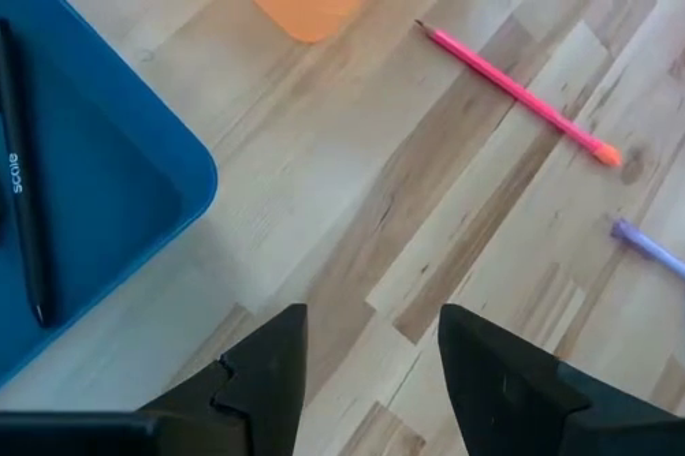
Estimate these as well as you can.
(1) left/right + up/down from the gripper axis to the pink pencil near column 600, row 149
Solution: The offset is 18.1 cm right and 1.5 cm up.
(2) find the forward offset of the purple pen near column 625, row 232 from the fingertips along the tool axis
Solution: 21.8 cm from the fingertips.
(3) How far forward of the tool tip is the pink pencil near column 600, row 149, along the tool axis?
Solution: That'd be 23.4 cm.
(4) In which direction and by how much should the end effector translate sideways to align with the purple pen near column 625, row 232?
Solution: About 20.2 cm right, I think.
